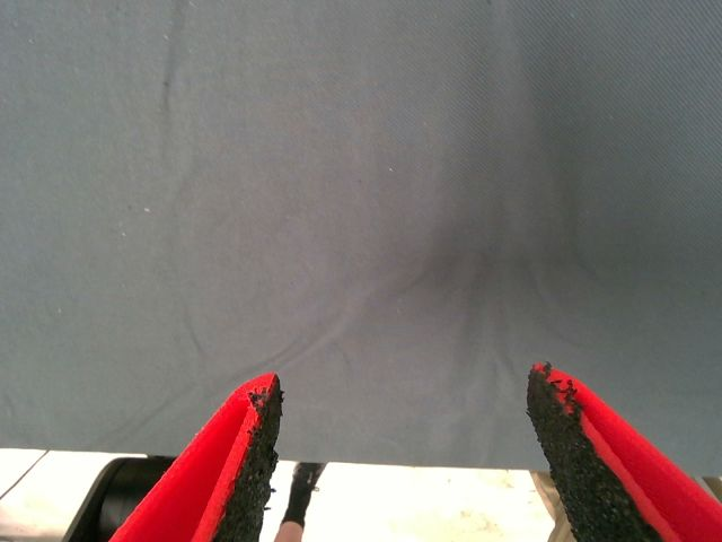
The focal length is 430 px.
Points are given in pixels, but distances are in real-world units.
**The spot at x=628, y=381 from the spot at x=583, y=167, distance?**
13.4 cm

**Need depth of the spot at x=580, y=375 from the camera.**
24.3 cm

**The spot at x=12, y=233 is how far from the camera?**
20.7 cm

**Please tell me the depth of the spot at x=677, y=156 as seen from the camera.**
18.7 cm

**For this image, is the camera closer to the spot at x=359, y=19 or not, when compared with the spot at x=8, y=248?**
Yes

